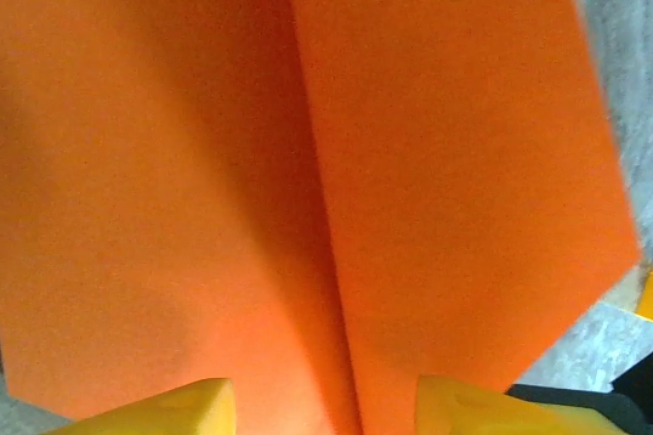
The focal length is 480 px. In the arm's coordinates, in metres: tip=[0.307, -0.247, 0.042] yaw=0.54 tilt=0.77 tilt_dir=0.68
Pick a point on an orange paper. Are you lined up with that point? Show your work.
Orange paper: at (142, 175)
Going straight down, the gripper lands at: (251, 351)
Offset right in the image ≈ -0.020 m
Offset up in the image ≈ 0.045 m
Image right, in the arm's axes = (cos(yaw), sin(yaw)) = (cos(0.54), sin(0.54)) = (0.858, 0.514)
Image up, in the arm's axes = (-sin(yaw), cos(yaw)) = (-0.514, 0.858)
Move = offset right * image right + offset up * image up = -0.020 * (0.858, 0.514) + 0.045 * (-0.514, 0.858) = (-0.040, 0.028) m
Goal = tip + move = (0.307, -0.247) + (-0.040, 0.028) = (0.267, -0.219) m
Distance to move = sqrt((-0.040)^2 + 0.028^2) = 0.049 m
Lined up (within 0.02 m)? 0.049 >= 0.02, so no
